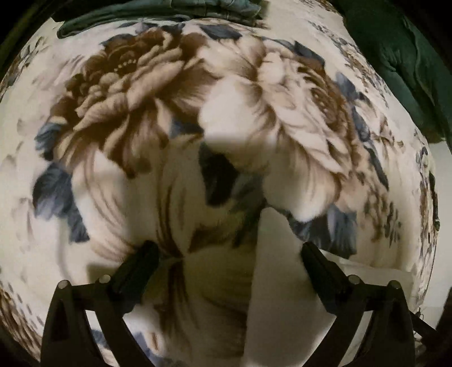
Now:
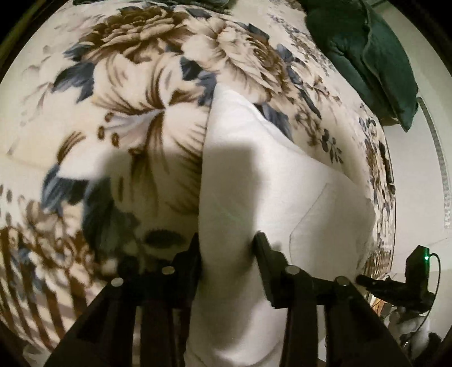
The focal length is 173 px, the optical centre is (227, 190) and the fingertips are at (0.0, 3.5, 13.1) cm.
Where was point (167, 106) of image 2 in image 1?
[187, 255]
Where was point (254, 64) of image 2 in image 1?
[317, 123]
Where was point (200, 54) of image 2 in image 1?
[232, 127]
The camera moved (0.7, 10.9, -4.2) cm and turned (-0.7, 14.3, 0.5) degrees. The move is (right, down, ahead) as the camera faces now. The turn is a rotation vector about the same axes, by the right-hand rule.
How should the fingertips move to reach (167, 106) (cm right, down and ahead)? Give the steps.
In image 1: (187, 255)
Lens distortion: too large to triangulate
Depth ≈ 12.5 cm
Right of the camera ≈ -5.0 cm
Down from the camera ≈ -6.9 cm
From the fingertips = (right, down, depth) - fingertips = (-5.0, -6.9, 12.5) - (0.0, 3.5, 13.1) = (-5.0, -10.4, -0.6) cm
Would closing now pinch that exact spot? no
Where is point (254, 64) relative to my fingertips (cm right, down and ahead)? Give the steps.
In image 1: (317, 123)
Lens distortion: too large to triangulate
Depth ≈ 18.4 cm
Right of the camera ≈ 3.6 cm
Down from the camera ≈ -16.8 cm
From the fingertips = (right, down, depth) - fingertips = (3.6, -16.8, 18.4) - (0.0, 3.5, 13.1) = (3.6, -20.3, 5.3) cm
Would closing now pinch that exact spot? no
